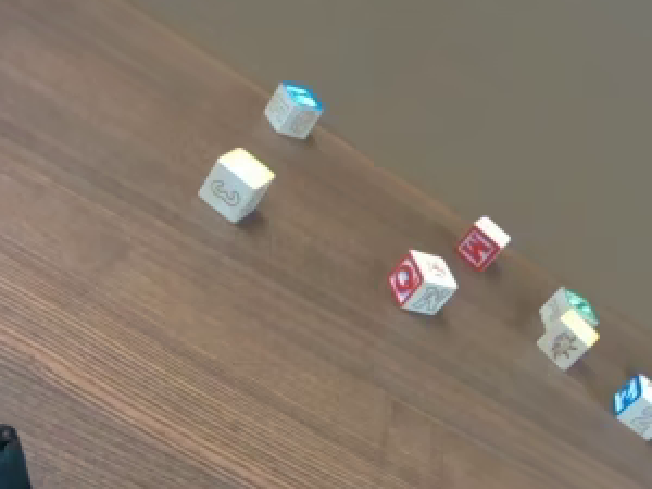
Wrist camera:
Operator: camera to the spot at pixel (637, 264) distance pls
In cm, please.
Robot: 63.6 cm
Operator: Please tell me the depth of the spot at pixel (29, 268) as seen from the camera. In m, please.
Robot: 0.326 m
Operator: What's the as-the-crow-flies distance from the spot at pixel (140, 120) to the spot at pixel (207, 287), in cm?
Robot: 14.9 cm
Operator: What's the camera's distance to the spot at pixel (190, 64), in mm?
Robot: 576 mm
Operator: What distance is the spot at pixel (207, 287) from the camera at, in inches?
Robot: 15.0 in
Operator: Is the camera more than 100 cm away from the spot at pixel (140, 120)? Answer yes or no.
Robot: no
